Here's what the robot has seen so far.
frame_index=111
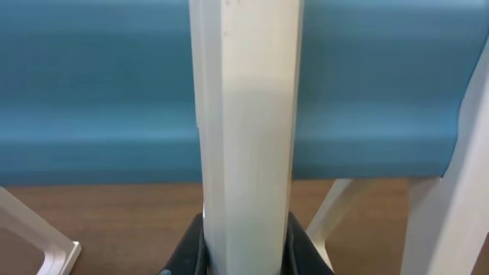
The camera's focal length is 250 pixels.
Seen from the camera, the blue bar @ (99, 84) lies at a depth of 8 centimetres.
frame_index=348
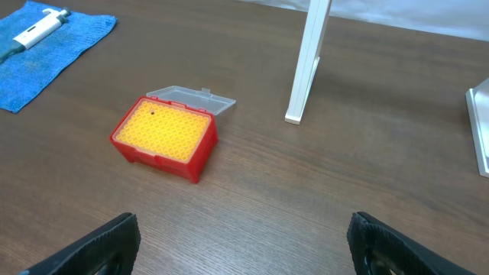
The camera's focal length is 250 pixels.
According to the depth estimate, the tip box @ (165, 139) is 33 centimetres from the camera.
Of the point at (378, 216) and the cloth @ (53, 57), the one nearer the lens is the point at (378, 216).
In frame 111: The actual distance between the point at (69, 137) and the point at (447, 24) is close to 13 centimetres.
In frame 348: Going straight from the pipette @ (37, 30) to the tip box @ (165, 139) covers 48 centimetres.
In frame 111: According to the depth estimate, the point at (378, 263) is 29 centimetres from the camera.
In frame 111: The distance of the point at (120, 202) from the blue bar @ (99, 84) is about 32 centimetres.
